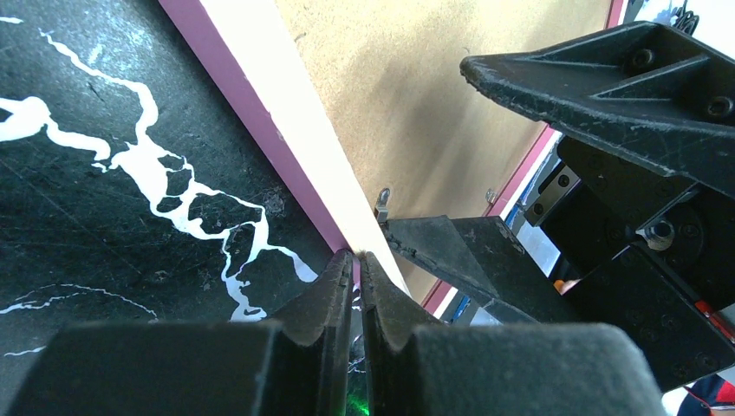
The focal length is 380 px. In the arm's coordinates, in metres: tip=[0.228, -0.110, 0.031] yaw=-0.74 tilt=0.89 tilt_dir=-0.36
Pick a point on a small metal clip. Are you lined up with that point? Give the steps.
Small metal clip: pixel (382, 202)
Where the gripper would land, going straight down: (325, 239)
Offset right in the image ≈ 0.026 m
Offset up in the image ≈ 0.010 m
Image right, in the arm's axes = (cos(yaw), sin(yaw)) = (cos(-0.74), sin(-0.74)) = (0.738, -0.674)
Image up, in the arm's axes = (-sin(yaw), cos(yaw)) = (0.674, 0.738)
Move = offset right * image right + offset up * image up = 0.026 * (0.738, -0.674) + 0.010 * (0.674, 0.738) = (0.026, -0.010) m
Goal = tip + move = (0.228, -0.110) + (0.026, -0.010) = (0.254, -0.120) m
Length of the move = sqrt(0.026^2 + (-0.010)^2) = 0.028 m
Lined up (within 0.02 m)? 0.028 >= 0.02, so no
